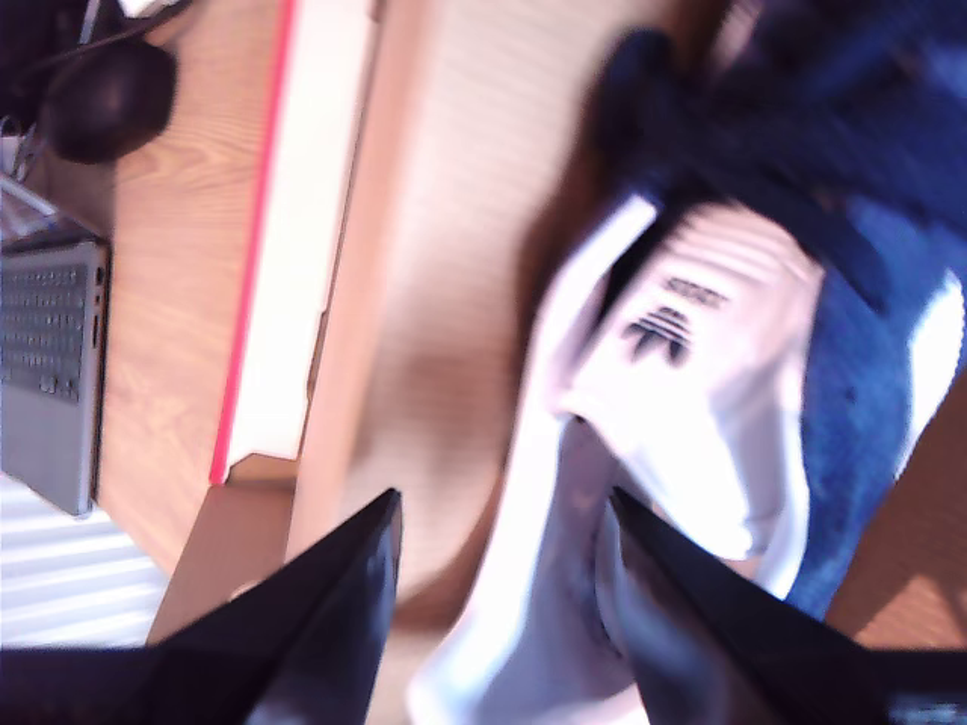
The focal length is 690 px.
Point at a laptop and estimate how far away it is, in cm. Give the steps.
Pixel: (53, 364)
Endpoints: (55, 207), (55, 505)
Size in the image = 505 - 207 = 298 px
Actual size: about 27.4 cm
Distance = focal length * actual size / size in the image = 690 * 27.4 / 298 = 63.4 cm
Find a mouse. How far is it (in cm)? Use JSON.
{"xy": [106, 98], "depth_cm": 49.2}
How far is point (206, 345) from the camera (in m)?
0.452
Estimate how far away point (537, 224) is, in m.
0.156
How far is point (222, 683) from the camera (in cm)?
6.4
